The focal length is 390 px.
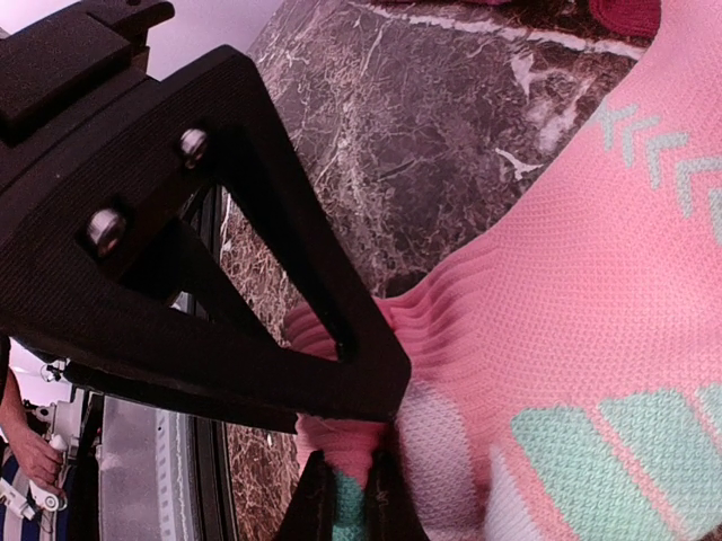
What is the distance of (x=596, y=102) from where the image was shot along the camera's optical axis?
81 mm

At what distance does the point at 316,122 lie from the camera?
0.655 feet

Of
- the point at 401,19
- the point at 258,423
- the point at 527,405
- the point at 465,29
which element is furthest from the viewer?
the point at 401,19

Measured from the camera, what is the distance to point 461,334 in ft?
0.280

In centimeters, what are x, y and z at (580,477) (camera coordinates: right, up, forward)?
(3.9, -3.5, 5.2)

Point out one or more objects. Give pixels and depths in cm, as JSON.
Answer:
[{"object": "pink sock", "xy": [564, 283], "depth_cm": 7.1}]

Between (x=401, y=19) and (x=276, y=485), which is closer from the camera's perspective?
(x=276, y=485)

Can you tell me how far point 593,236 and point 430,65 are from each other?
0.104 metres

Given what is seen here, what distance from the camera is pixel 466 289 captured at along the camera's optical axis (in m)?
0.090

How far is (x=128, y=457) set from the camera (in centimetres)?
33.5

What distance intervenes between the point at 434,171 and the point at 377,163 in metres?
0.032

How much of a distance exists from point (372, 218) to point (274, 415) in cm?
7.6

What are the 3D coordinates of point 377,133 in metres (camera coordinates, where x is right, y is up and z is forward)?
(0.011, 0.057, 0.153)

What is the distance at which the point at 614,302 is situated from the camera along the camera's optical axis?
6.1 cm

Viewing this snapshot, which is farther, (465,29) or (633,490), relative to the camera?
(465,29)

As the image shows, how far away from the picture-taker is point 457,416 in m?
0.076

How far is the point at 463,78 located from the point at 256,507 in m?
0.190

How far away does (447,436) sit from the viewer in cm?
7.5
